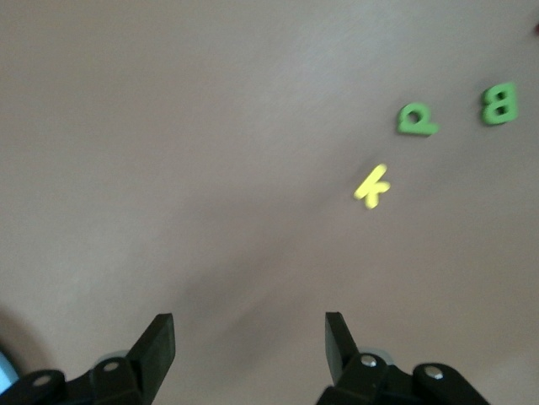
Q1. Can you estimate how wide the small green letter at (500,110) actually is? (Unit: centimetres) Use a full sentence.
A1. The physical width of the small green letter at (500,110) comes out to 2.6 centimetres.

